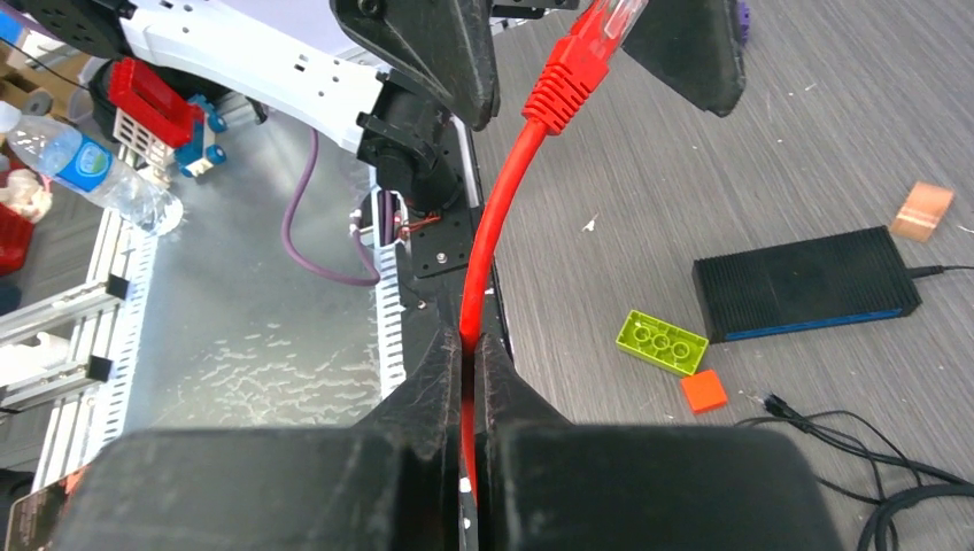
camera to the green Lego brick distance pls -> 16 inches
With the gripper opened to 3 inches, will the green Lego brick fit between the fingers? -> yep
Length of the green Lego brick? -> 3 inches
